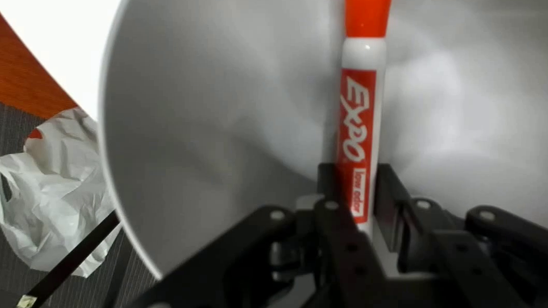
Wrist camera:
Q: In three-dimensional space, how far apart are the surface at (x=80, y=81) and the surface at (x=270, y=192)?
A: roughly 0.101 m
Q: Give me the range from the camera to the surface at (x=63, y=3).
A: roughly 0.166 m
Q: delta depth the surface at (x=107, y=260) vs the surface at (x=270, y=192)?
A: roughly 0.948 m
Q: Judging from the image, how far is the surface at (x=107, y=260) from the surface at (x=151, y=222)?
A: roughly 1.127 m
